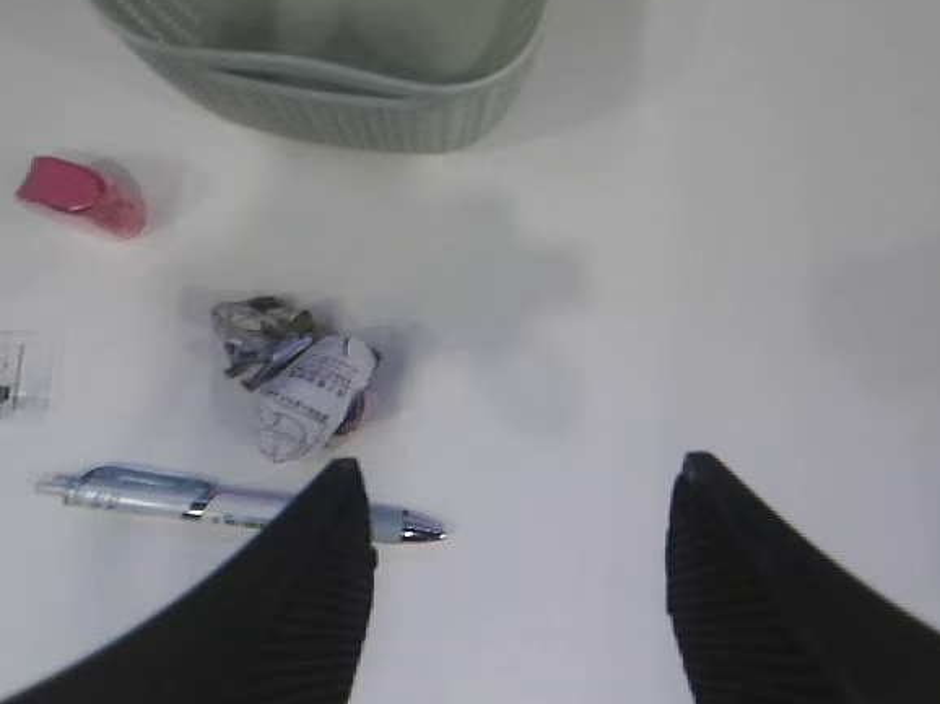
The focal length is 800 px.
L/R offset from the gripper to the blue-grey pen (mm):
144 left
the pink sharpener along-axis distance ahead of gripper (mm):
185
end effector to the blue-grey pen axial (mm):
146
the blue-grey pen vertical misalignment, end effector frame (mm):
107 down
